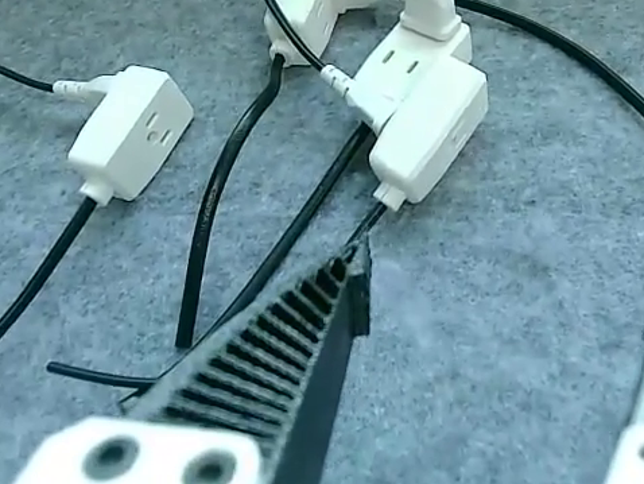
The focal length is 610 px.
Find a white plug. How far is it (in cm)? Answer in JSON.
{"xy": [125, 142], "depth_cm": 22.6}
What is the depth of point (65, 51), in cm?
30.1
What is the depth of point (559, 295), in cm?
19.3
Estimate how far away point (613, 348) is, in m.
0.181
